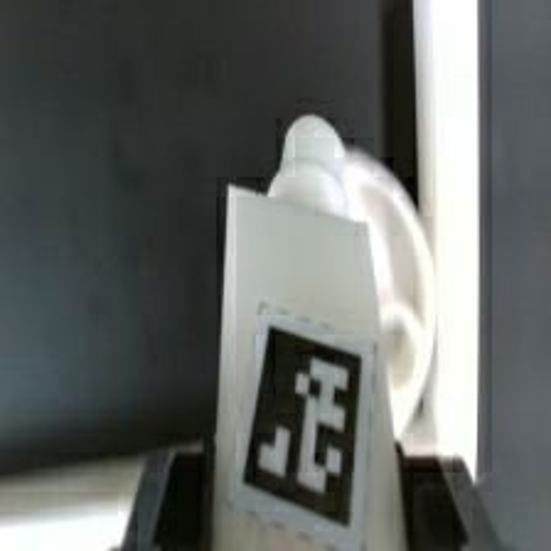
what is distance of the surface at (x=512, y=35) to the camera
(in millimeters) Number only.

211

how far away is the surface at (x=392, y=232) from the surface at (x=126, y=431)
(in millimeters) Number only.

179

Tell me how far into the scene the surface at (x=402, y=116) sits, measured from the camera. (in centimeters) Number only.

21.8

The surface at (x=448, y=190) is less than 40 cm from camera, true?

yes

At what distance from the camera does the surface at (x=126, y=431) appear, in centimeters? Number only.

25.0

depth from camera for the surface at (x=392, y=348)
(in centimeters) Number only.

22.6

